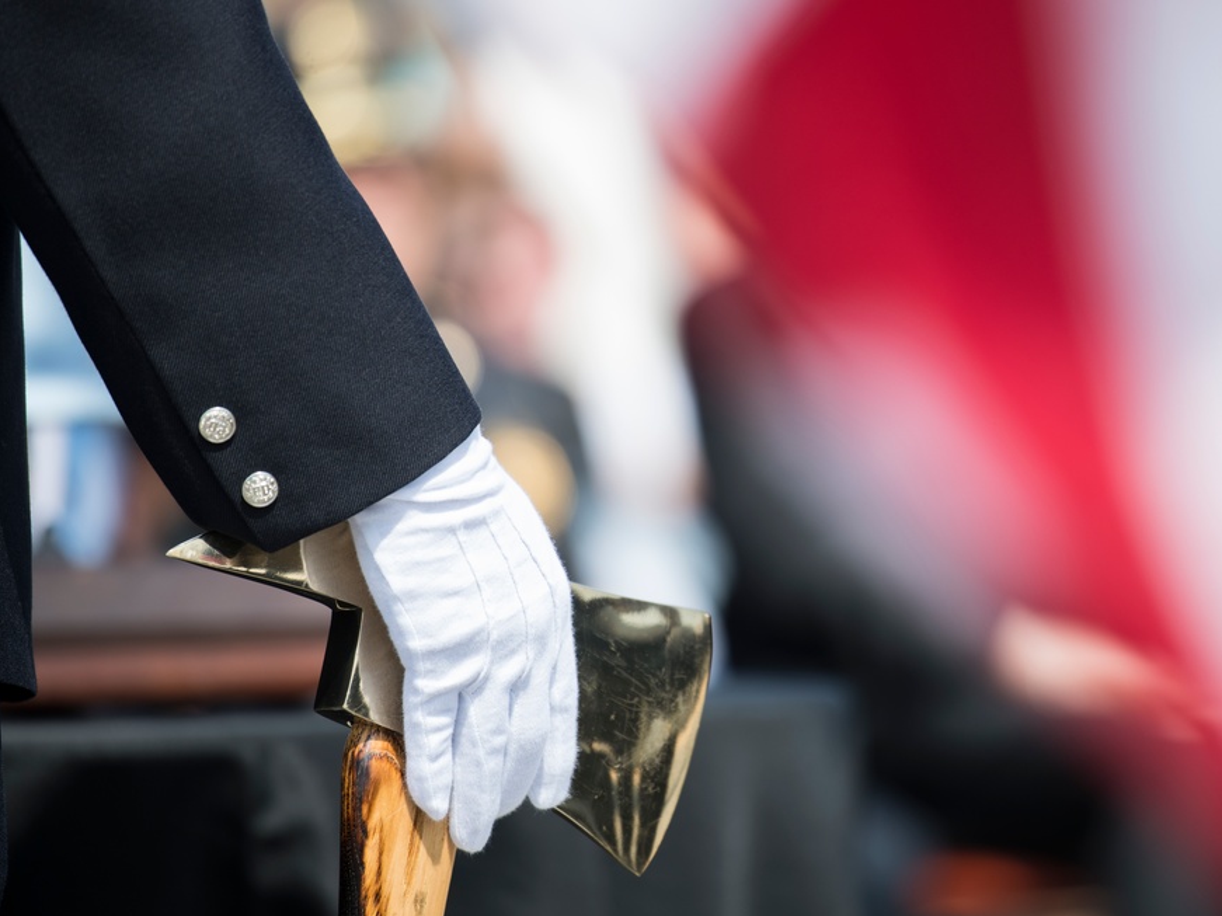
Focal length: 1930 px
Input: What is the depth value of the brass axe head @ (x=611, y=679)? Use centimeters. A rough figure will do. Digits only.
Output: 97
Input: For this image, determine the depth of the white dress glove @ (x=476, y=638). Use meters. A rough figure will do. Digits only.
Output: 0.88
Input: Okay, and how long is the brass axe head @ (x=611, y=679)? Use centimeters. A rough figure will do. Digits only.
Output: 28
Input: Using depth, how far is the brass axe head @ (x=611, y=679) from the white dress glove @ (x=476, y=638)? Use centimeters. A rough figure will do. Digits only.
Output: 11
